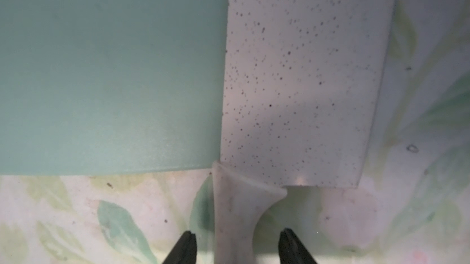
How much do the fingers need to go left or right to get in line with the green cutting board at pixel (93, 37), in cm? Round it. Answer in a sentence.
=> Relative to the jaws, the side-to-side position of the green cutting board is 6 centimetres to the left.
How far past the fingertips, in the pointing direction, is the green cutting board, in cm? Round it. Answer in a sentence.
=> To be level with the green cutting board, the gripper must still advance 3 centimetres.
I'm the arm. In my wrist camera, how far is the green cutting board above or below where I'm pointing, in cm? Round it. Answer in a sentence.
=> To line the gripper up with the green cutting board in its own frame, it must move 8 centimetres up.
